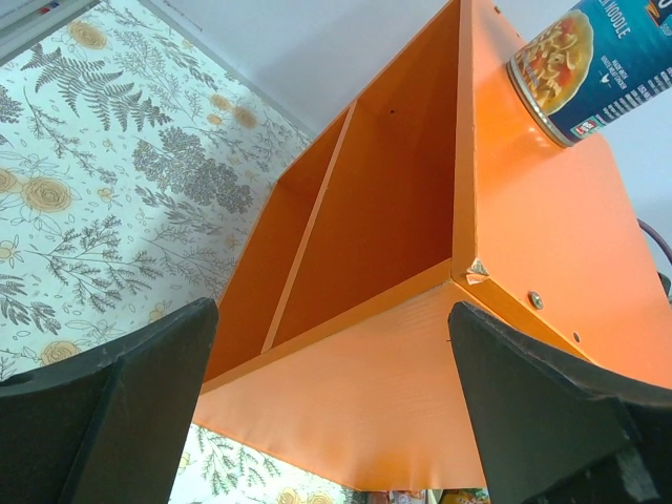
Is the can @ 599,63 further left than the gripper is? True or false?

false

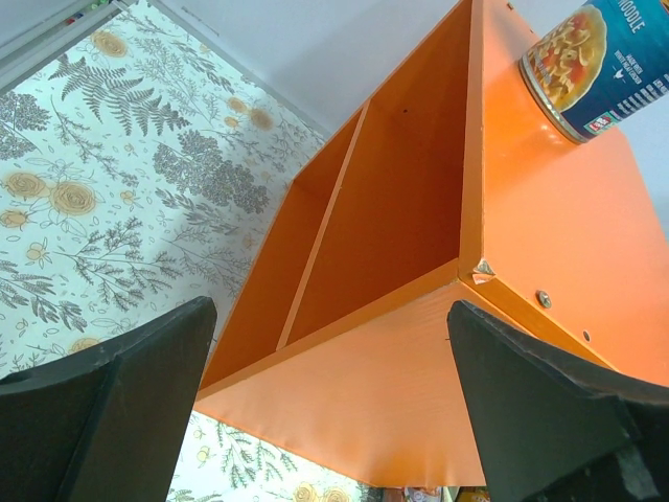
Is the can @ 598,68 further left than the gripper is? True or false?

false

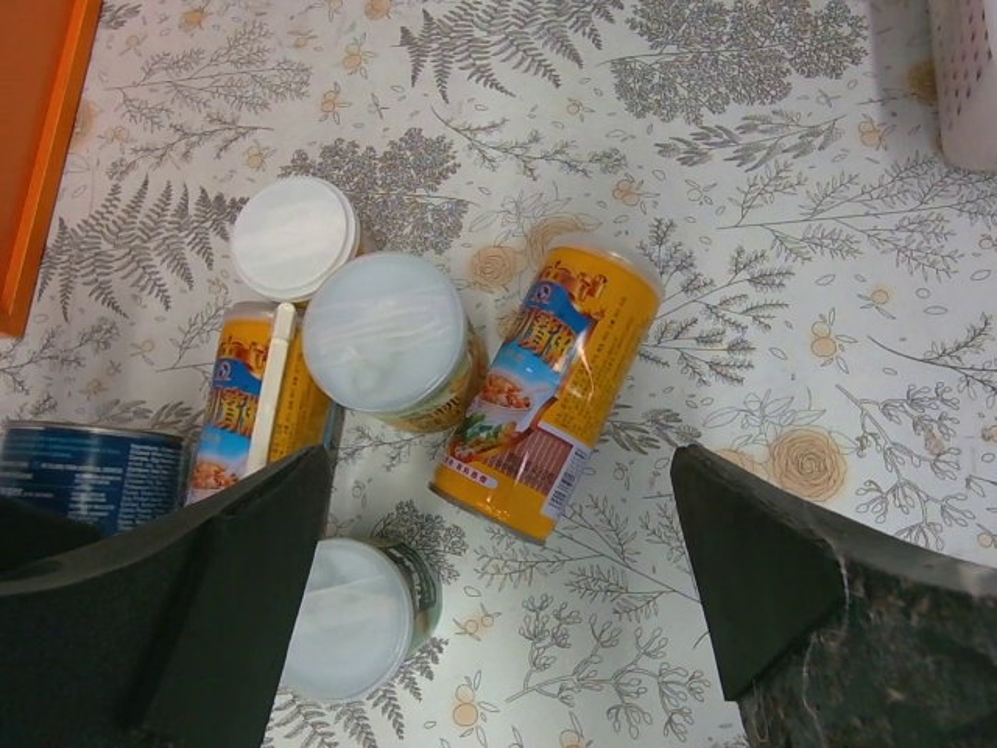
Is the blue can @ 112,479 further left than the gripper is? True or false?

true

